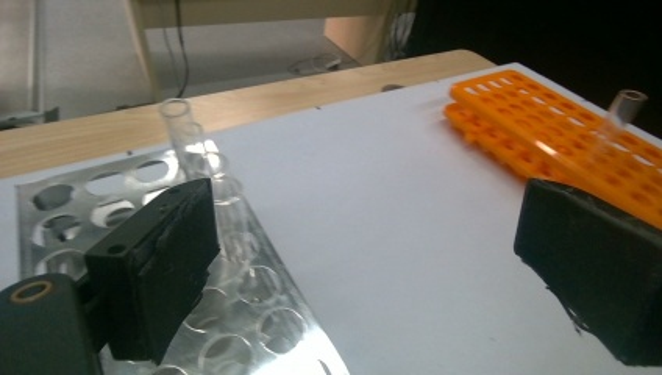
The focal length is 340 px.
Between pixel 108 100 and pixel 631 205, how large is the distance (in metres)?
1.766

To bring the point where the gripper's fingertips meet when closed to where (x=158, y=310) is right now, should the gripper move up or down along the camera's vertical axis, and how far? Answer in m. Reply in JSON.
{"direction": "down", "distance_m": 0.022}

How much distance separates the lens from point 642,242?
0.062m

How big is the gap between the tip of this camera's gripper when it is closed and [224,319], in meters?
0.080

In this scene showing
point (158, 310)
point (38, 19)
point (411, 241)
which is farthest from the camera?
point (38, 19)

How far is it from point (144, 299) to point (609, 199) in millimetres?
345

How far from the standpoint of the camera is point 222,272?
0.155 metres

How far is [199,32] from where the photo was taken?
2.072 m

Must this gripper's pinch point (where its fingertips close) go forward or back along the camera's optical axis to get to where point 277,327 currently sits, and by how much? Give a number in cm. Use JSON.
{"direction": "forward", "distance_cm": 2.9}

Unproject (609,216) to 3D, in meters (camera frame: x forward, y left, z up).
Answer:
(0.069, -0.058, -0.006)

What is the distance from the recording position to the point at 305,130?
362 millimetres

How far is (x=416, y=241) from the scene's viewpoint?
0.276 m

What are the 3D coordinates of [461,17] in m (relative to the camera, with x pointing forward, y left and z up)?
(1.328, -0.515, 0.668)

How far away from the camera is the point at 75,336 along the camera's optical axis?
46 mm

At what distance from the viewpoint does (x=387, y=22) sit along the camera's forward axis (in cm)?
173.7

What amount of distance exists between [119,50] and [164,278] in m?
2.203

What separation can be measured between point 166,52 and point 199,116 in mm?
1317

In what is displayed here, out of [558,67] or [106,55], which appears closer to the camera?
[558,67]

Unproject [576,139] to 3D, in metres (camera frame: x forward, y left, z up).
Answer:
(0.328, -0.240, 0.047)

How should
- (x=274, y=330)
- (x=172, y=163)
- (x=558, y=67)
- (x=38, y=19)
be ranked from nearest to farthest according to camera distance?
(x=274, y=330) → (x=172, y=163) → (x=558, y=67) → (x=38, y=19)

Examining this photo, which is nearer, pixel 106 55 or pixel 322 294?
pixel 322 294

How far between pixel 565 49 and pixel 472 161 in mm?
983

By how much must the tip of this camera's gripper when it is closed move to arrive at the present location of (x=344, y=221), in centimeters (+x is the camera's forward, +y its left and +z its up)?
(16.9, -0.1, -2.6)

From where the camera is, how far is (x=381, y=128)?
15.09 inches

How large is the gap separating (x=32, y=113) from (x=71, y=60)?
0.486 m

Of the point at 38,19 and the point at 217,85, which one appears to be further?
the point at 38,19

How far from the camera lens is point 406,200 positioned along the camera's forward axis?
1.009ft
